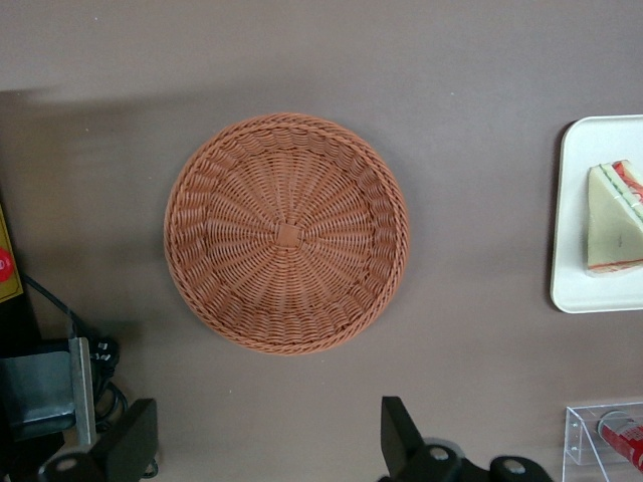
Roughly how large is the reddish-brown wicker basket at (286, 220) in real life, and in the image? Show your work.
Real size ≈ 28.8 cm
Edge pixels: (165, 233), (408, 233)
Size in pixels = 408 - 165 = 243 px
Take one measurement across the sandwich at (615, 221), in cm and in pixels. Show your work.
Real size ≈ 14.3 cm
Edge pixels: (615, 163), (615, 271)
Size in pixels = 271 - 163 = 108 px
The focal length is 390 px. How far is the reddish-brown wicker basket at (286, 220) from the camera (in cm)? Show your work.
Depth = focal length × real size / size in pixels = 390 × 28.8 / 243 = 46.2 cm
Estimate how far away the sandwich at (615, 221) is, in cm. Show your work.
Depth = focal length × real size / size in pixels = 390 × 14.3 / 108 = 51.6 cm
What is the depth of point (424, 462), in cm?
10.1
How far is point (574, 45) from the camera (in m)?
0.485
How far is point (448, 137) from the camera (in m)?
0.501
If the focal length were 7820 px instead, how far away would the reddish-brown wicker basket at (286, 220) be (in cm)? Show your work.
Depth = focal length × real size / size in pixels = 7820 × 28.8 / 243 = 926.8 cm
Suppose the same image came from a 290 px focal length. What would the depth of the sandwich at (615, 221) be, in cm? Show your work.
Depth = focal length × real size / size in pixels = 290 × 14.3 / 108 = 38.4 cm
